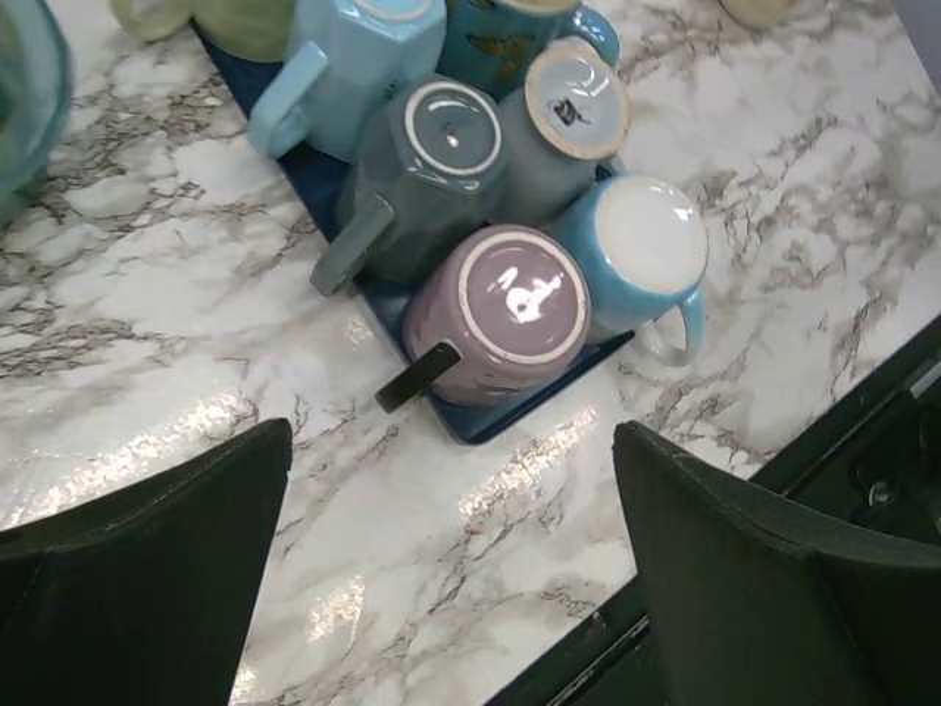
If a perception system reported the light blue mug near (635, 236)'s side relative to the gripper in the camera view without error, which side would it report, right or left?
right
Going to the light blue mug and then back again, does the gripper move rightward first, in the camera's view?
yes
